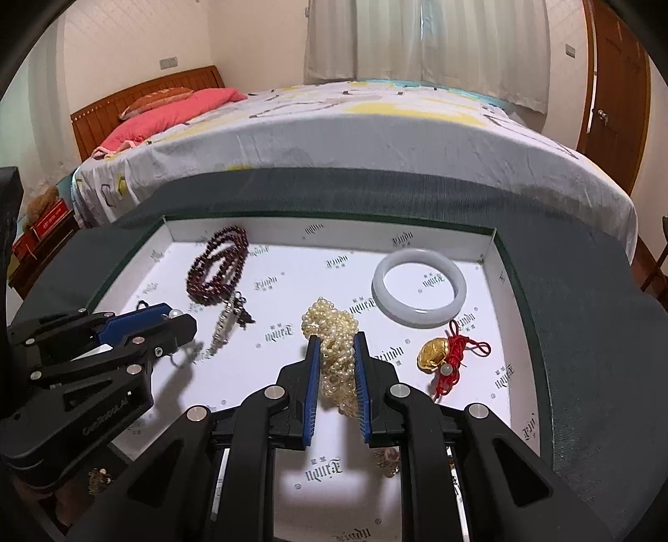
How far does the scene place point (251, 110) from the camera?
65.1cm

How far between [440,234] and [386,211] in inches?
4.09

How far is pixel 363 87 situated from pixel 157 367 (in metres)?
1.381

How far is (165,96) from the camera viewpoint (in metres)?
0.867

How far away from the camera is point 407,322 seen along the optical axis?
160mm

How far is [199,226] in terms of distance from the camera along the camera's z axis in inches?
9.05

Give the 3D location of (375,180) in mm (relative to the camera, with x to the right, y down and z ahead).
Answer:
(54, -139, 338)

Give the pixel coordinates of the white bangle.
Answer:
(418, 287)

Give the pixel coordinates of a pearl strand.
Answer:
[336,355]

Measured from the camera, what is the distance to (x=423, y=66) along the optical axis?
111.6 cm

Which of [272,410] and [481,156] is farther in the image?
[481,156]

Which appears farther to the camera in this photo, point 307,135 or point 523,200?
point 307,135

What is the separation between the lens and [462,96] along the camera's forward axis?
0.962 m

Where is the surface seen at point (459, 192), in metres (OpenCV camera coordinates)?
(0.167, -0.118, 0.307)

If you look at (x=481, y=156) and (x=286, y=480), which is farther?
(x=481, y=156)

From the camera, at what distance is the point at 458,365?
0.127 m

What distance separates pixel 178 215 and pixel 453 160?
37.9cm

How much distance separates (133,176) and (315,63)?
145.7cm

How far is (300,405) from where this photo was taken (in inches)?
2.95
